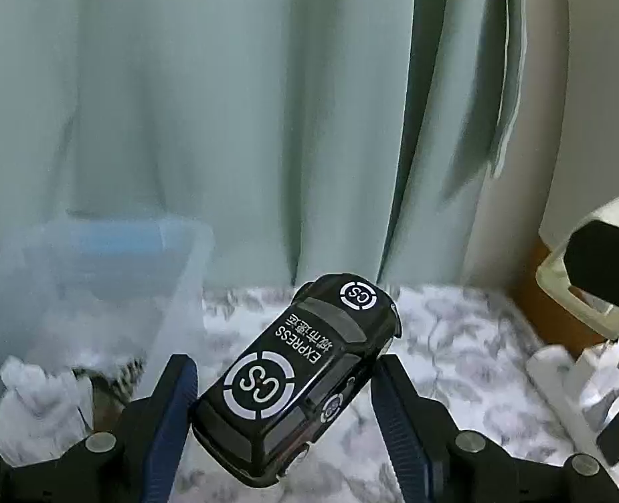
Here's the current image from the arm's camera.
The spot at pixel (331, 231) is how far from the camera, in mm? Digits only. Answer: 448
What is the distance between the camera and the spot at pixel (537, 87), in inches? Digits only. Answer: 15.0
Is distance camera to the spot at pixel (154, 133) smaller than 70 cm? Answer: Yes.
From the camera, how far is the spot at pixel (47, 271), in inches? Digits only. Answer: 14.4
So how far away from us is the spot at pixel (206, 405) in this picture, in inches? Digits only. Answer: 3.8
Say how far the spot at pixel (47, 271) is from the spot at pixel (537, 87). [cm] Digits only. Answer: 57.0
